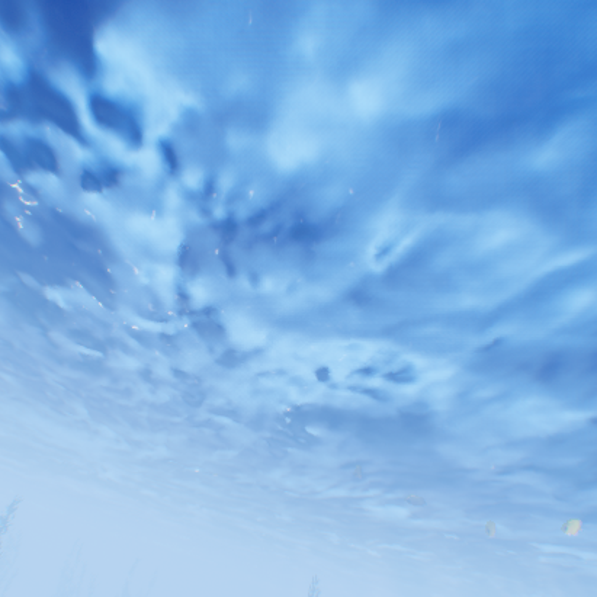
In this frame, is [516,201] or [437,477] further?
[437,477]

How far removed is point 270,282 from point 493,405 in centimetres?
783

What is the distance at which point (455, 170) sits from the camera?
27.5 feet

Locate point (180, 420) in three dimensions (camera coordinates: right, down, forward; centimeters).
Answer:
(-574, 595, 2163)

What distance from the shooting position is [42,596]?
7059cm

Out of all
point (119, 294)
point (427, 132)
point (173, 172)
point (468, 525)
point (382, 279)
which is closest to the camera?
point (427, 132)

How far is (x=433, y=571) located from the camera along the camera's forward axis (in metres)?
36.8

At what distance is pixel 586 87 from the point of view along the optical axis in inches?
277

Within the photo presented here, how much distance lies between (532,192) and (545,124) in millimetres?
1241

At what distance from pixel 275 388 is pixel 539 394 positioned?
820cm

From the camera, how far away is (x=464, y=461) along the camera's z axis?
1789cm

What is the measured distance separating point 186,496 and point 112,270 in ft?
95.3

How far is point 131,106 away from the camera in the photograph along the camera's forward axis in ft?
28.4

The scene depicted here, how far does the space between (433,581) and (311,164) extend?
43895 mm

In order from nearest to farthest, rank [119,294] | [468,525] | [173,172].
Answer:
1. [173,172]
2. [119,294]
3. [468,525]

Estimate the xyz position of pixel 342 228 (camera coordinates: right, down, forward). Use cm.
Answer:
(85, -139, 992)

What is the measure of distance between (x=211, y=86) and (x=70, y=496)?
196ft

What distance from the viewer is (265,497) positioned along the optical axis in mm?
30119

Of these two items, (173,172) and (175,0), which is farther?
(173,172)

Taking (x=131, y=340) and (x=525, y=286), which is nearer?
(x=525, y=286)

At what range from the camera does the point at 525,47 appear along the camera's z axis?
22.3 feet

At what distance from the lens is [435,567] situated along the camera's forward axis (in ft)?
116

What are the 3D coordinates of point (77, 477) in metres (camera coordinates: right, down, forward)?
(-21.17, 17.10, 41.31)
